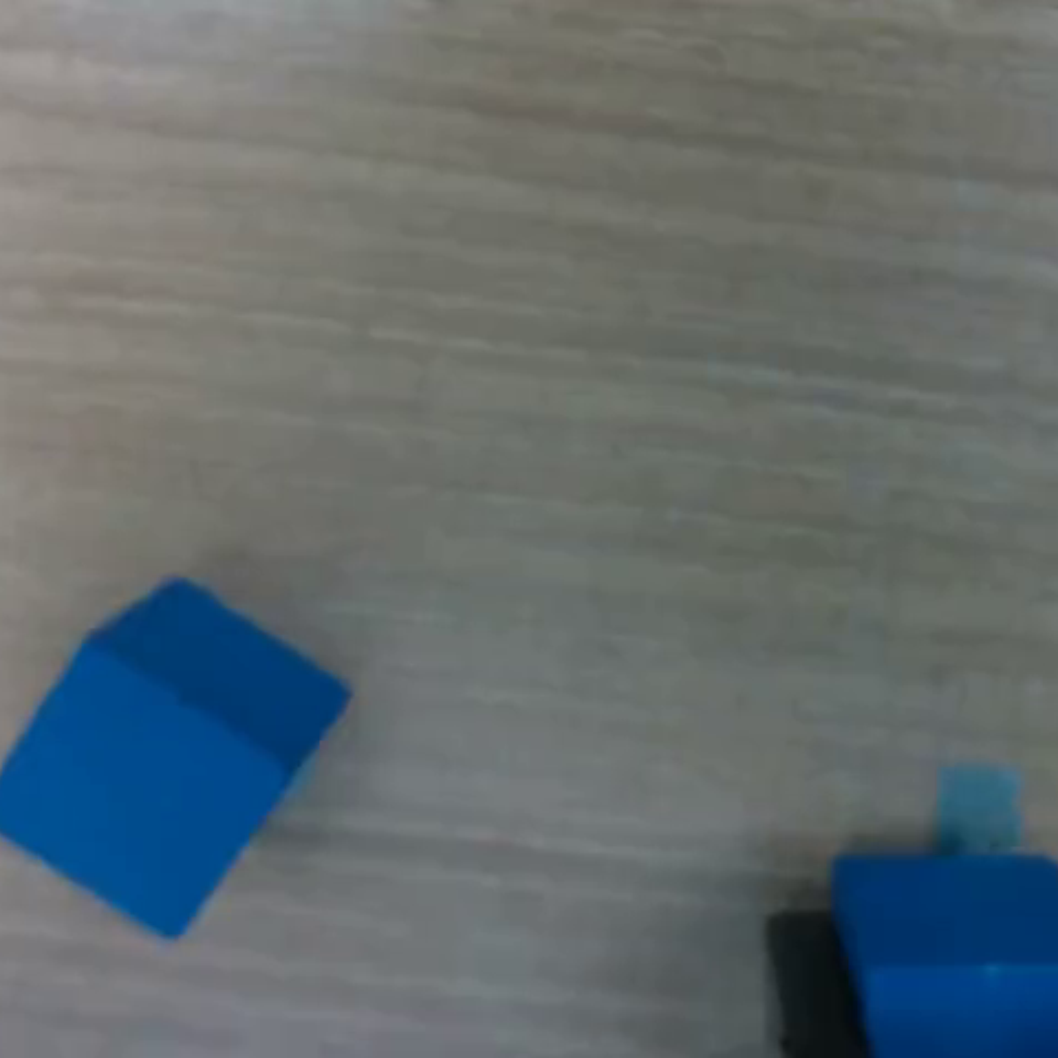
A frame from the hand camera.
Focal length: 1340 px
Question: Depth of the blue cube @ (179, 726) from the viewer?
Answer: ~14.0 centimeters

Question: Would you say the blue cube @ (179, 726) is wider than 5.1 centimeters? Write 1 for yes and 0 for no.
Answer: 0

